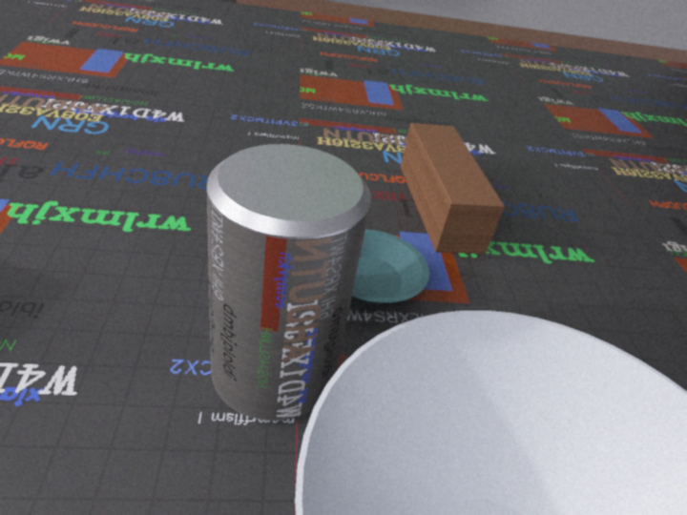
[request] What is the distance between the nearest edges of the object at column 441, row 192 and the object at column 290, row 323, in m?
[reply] about 0.130 m
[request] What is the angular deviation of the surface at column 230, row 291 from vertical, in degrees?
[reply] about 0°
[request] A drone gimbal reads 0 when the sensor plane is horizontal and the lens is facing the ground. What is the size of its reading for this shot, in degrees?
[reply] about 51°
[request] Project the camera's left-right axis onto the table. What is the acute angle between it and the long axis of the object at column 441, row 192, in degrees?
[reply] about 82°
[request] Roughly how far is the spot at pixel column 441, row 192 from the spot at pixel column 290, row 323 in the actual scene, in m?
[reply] about 0.205 m
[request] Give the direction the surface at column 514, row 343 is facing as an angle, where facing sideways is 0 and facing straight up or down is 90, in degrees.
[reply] about 33°
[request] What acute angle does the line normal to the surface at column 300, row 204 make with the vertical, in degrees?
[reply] about 0°
